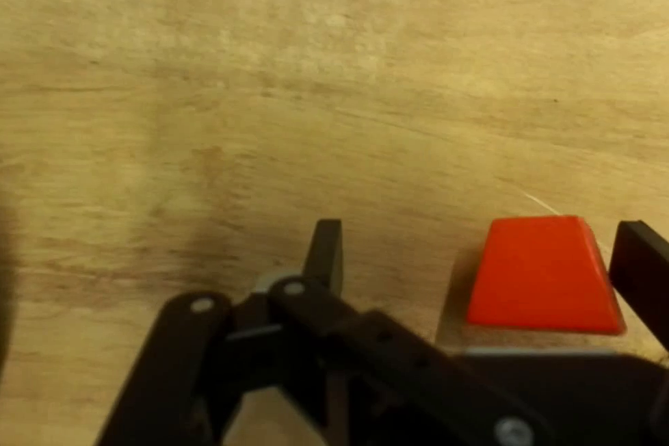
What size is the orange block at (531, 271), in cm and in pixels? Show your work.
Actual span ~ 3.5 cm
Edge pixels: (479, 268), (607, 276)
Span in the image = sqrt((607 - 479)**2 + (276 - 268)**2) = 128 px
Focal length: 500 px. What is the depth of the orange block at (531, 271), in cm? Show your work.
Depth = focal length * actual span / span in the image = 500 * 3.5 / 128 = 13.7 cm
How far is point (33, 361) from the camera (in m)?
0.14
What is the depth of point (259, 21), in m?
0.16
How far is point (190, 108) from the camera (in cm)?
15.8
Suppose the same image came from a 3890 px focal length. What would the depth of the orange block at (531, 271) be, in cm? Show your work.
Depth = focal length * actual span / span in the image = 3890 * 3.5 / 128 = 106.4 cm
